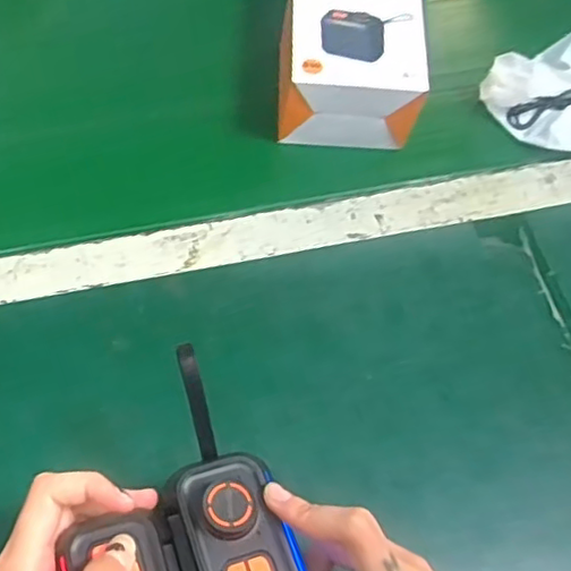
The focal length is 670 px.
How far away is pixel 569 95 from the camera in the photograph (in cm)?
61.1

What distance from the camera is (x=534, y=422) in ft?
1.49

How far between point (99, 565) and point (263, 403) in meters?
0.18

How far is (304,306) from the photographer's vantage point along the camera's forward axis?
474 mm

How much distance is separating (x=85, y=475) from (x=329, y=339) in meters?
0.22

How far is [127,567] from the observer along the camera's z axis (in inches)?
10.81

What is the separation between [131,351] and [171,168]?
458 millimetres

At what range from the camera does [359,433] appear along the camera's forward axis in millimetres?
431

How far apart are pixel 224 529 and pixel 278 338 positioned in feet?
0.61

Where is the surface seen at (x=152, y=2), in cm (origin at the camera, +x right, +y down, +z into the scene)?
(-16.2, -32.0, 79.1)

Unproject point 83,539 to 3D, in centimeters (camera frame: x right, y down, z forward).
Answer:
(-9.3, 11.7, 28.1)

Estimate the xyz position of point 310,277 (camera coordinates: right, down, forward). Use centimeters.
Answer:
(1.3, -0.3, 48.7)

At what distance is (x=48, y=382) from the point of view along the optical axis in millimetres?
410

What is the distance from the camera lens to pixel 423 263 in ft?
1.67

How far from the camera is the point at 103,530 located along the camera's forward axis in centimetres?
28.6

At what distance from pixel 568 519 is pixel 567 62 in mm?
364

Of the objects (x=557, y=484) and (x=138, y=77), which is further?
(x=138, y=77)

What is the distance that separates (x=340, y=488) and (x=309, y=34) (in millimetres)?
333

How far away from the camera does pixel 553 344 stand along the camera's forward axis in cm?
49.2
